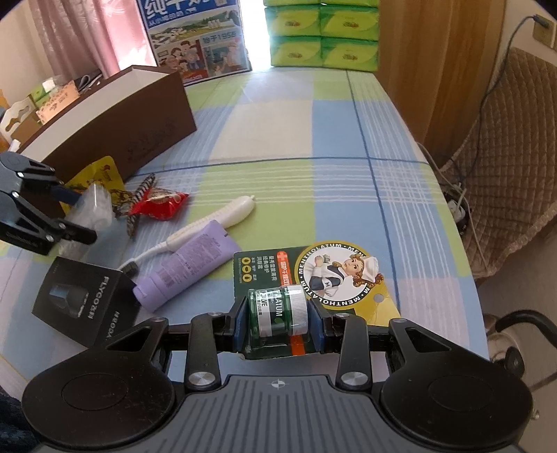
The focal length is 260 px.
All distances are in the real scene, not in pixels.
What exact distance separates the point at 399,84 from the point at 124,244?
0.78 meters

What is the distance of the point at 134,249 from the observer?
0.28 metres

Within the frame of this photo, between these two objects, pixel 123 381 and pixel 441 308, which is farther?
pixel 441 308

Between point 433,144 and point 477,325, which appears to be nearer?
point 477,325

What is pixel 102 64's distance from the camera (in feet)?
3.50

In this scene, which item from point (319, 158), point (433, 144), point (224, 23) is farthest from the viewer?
point (433, 144)

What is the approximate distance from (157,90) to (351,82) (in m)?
0.38

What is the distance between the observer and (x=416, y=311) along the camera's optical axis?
0.20 m

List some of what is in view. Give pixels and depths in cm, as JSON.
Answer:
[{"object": "Mentholatum blister pack", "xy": [306, 275], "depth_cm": 14.5}]

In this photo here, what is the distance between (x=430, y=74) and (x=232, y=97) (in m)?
0.58

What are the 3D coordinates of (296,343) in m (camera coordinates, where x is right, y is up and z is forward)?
(0.010, -0.049, 0.118)

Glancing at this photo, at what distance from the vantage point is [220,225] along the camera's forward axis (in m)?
0.26

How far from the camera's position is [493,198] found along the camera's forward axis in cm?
53.2

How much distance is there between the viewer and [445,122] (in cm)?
67.3

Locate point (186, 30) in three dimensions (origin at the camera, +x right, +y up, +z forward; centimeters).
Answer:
(-19.5, 46.4, 41.2)

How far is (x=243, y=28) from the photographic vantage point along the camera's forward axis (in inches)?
17.27

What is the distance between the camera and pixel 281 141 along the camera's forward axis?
1.160 feet

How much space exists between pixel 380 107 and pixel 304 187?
0.25 meters
